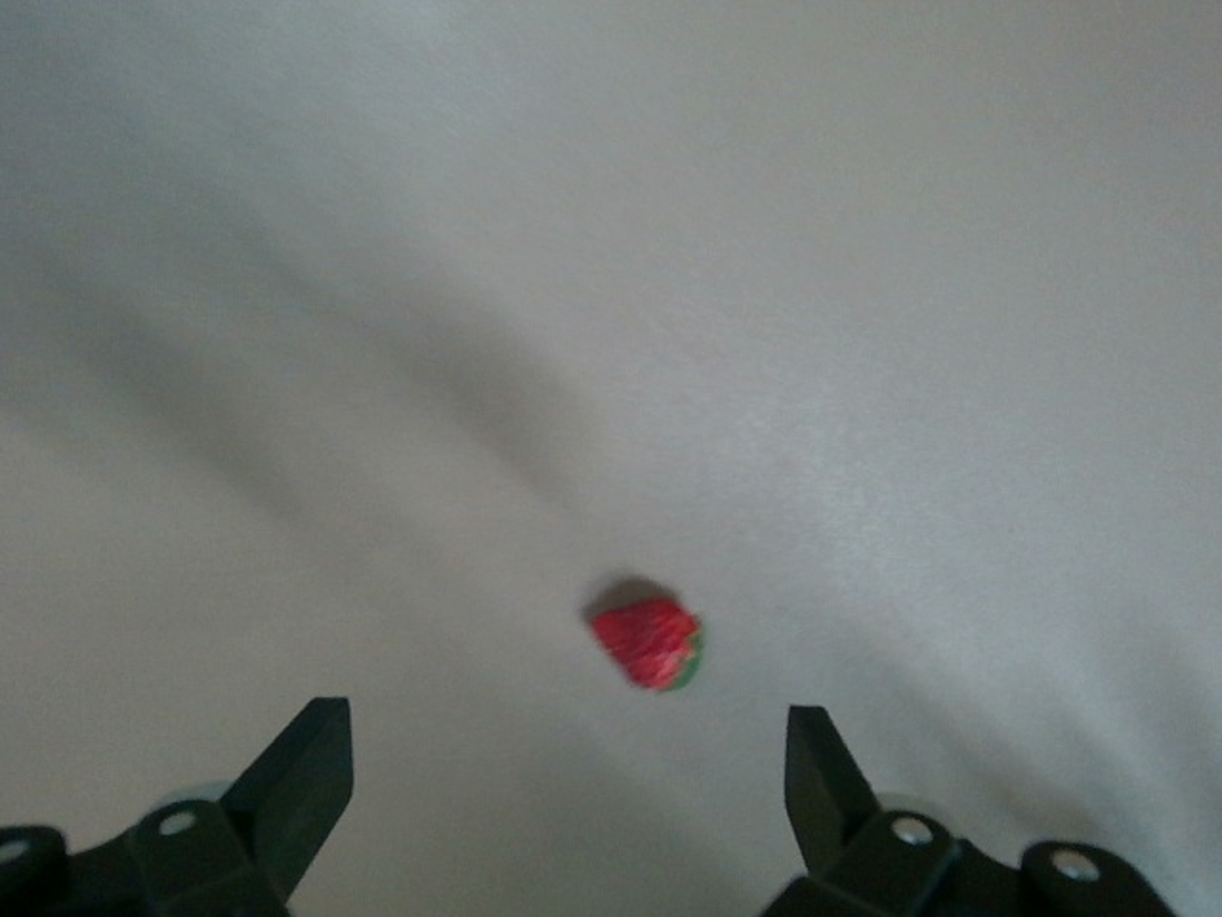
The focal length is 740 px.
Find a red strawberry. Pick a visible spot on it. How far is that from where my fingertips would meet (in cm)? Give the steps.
Where the fingertips would meet: at (570, 746), depth ≈ 16.4 cm
Red strawberry: at (655, 639), depth ≈ 26.1 cm
Forward = object depth - fingertip depth = 26.1 - 16.4 = 9.7 cm
Right of the fingertips ≈ 2.4 cm
Down from the fingertips ≈ -0.1 cm
Distance = √(forward² + right² + down²) = √(9.7² + 2.4² + (-0.1)²) = 10.0 cm
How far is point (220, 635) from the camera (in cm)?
25.3
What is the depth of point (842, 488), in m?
0.266
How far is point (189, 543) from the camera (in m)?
0.245
